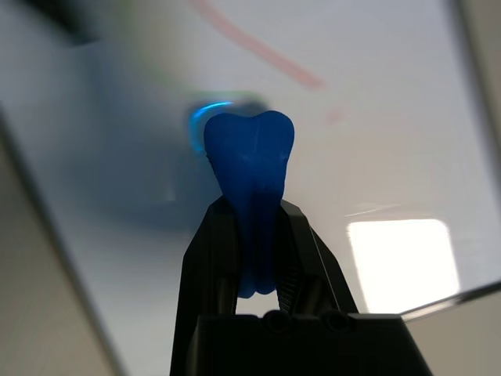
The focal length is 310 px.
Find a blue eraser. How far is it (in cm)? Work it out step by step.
Position in the image: (247, 149)
Endpoints: (248, 117), (254, 291)
Apparent span = √((254 − 248)² + (291 − 117)²) = 174 px
Physical span ≈ 7.1 cm
Distance from the camera = focal length × physical span / apparent span = 310 × 7.1 / 174 = 12.6 cm
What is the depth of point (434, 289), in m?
0.186
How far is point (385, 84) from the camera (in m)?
0.158
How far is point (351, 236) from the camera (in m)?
0.174
